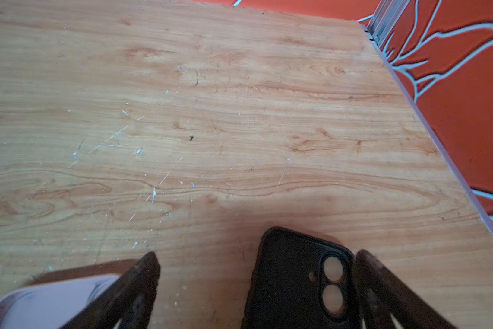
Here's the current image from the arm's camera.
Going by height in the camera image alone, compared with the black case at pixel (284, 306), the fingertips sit higher.
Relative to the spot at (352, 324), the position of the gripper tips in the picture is higher.
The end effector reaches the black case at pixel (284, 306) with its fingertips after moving 1.8 centimetres to the right, 6.5 centimetres down and 1.6 centimetres forward.
